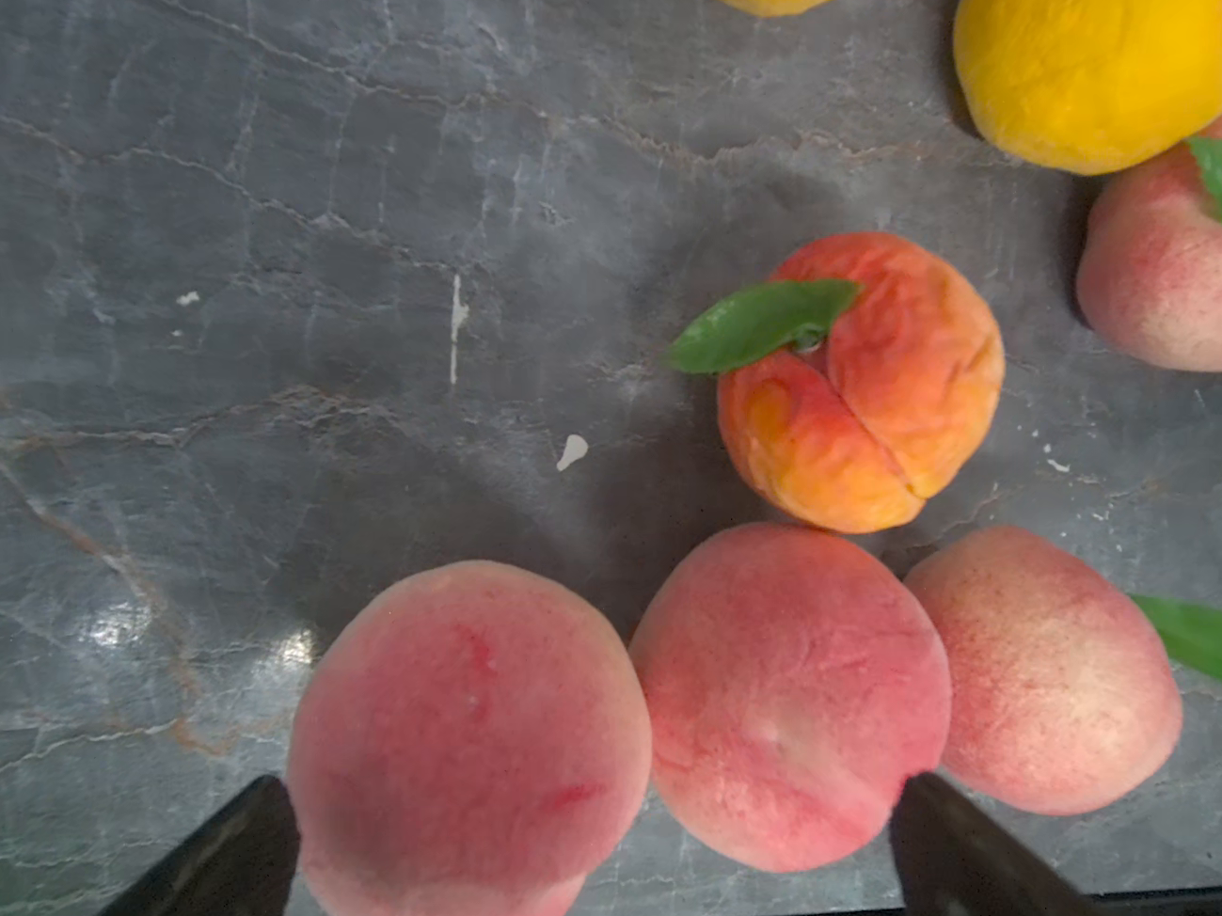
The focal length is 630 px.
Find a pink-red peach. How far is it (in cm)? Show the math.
Position in the image: (474, 736)
Endpoints: (322, 661), (596, 865)
Apparent span = sqrt((596 - 322)^2 + (865 - 661)^2) = 342 px
True span ≈ 6.0 cm
Depth = focal length * true span / apparent span = 630 * 6.0 / 342 = 11.1 cm
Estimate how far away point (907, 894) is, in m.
0.091
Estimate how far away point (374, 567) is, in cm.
16.3
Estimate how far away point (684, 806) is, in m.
0.141
